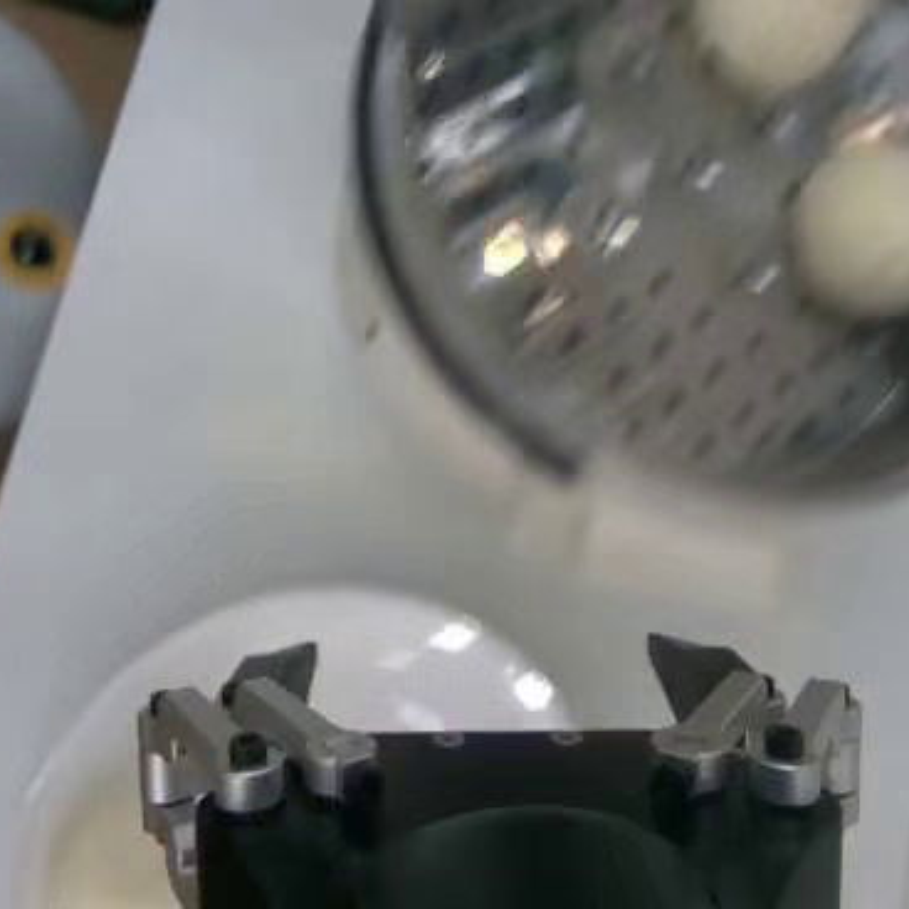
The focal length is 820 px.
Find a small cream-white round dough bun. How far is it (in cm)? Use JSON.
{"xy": [880, 228], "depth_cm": 33.7}
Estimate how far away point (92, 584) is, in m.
0.421
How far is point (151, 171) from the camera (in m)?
0.444
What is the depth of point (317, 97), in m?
0.468
